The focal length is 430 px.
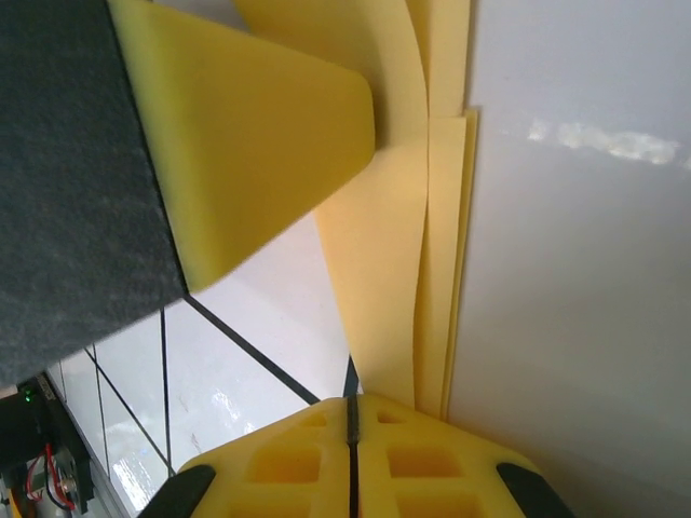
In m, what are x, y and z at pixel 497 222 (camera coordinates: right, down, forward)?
(0.024, -0.006, 0.067)

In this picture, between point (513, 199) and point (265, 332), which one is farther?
point (265, 332)

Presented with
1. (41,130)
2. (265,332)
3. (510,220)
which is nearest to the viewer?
(41,130)

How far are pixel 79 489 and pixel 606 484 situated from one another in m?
0.410

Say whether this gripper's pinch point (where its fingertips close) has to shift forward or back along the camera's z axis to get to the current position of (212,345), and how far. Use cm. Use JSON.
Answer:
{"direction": "forward", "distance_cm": 5.1}

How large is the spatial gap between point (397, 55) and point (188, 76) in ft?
0.119

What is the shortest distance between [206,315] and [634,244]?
123 millimetres

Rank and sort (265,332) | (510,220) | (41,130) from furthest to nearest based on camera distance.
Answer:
(265,332), (510,220), (41,130)

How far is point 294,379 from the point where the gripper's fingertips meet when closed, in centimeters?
2.6

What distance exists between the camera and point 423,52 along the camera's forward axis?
0.066m

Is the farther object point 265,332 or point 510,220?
point 265,332

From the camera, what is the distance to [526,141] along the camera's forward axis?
6.1 cm

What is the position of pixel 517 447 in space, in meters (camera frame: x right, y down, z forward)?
(0.029, 0.031, 0.072)

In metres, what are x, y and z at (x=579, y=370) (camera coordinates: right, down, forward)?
(0.034, 0.016, 0.062)

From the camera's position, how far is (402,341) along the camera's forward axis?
85mm

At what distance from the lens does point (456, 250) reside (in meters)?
0.072

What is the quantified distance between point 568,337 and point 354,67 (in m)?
0.057

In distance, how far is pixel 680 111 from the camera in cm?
4.9

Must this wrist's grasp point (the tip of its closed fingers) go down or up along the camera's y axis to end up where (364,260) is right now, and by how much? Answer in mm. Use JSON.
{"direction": "up", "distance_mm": 35}

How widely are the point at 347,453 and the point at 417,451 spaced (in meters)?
0.012

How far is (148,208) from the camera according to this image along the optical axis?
0.166 feet

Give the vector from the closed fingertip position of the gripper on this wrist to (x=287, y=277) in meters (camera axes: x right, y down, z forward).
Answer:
(-0.016, -0.031, 0.014)

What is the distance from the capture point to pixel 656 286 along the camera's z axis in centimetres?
5.4

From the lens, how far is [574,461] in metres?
0.065

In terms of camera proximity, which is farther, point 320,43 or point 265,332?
point 265,332

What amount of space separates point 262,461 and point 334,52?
73 millimetres

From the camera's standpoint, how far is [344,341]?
97mm
